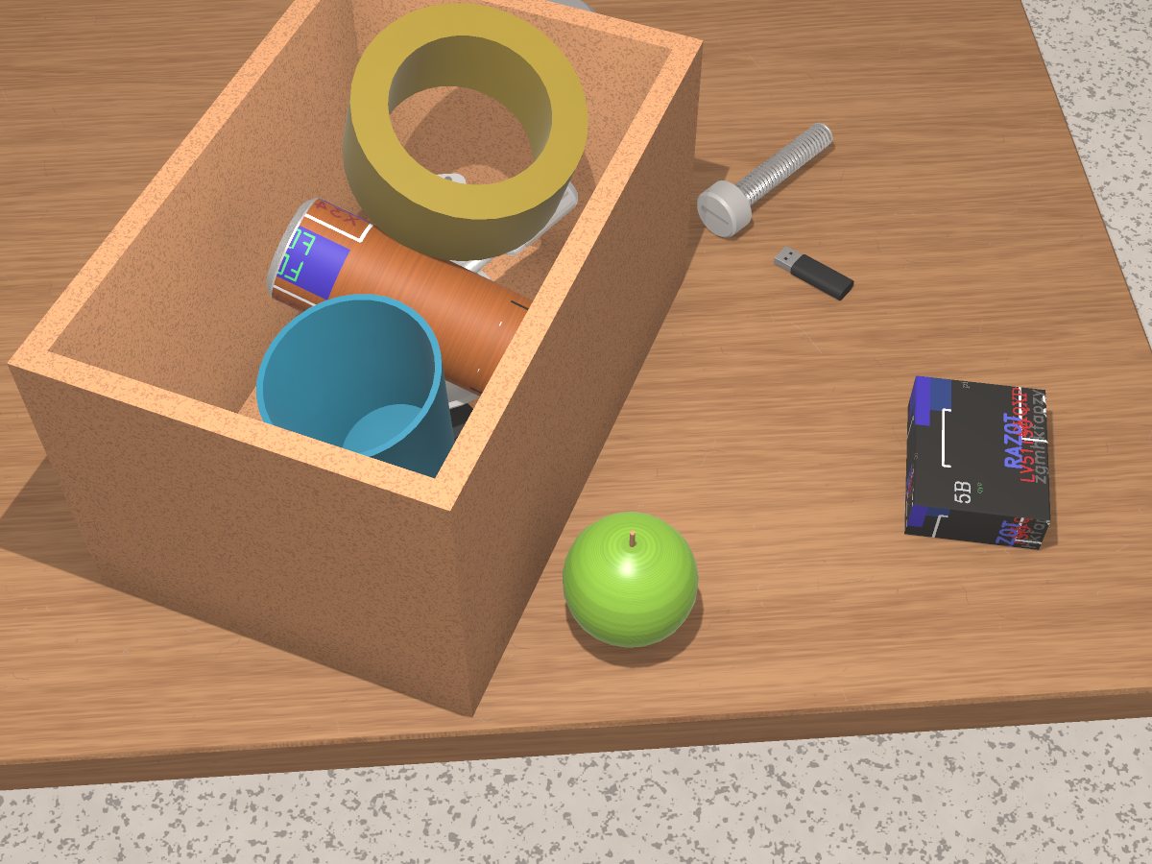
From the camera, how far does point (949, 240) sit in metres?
0.944

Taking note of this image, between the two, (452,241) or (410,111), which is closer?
(452,241)

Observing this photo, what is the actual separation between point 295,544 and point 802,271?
36.4cm

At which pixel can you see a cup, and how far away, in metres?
[361,382], 0.762 metres

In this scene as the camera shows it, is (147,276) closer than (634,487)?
Yes

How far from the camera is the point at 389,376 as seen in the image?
76.1cm

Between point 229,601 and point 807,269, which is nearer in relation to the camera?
point 229,601

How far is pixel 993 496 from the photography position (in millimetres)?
800

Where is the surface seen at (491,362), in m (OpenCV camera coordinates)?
(-0.040, -0.033, 0.760)

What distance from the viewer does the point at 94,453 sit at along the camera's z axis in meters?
0.699

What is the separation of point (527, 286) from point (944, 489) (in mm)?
264

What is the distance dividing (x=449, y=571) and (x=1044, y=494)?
0.318 meters

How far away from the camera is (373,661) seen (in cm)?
75.2

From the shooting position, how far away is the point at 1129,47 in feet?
7.375

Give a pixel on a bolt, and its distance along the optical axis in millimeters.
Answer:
(738,198), 926 millimeters

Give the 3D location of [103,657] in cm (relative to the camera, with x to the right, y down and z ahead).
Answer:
(-22.7, 10.8, 77.7)

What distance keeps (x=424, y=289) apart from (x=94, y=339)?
151mm

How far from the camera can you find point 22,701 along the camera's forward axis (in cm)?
76.2

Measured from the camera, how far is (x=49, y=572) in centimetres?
80.6
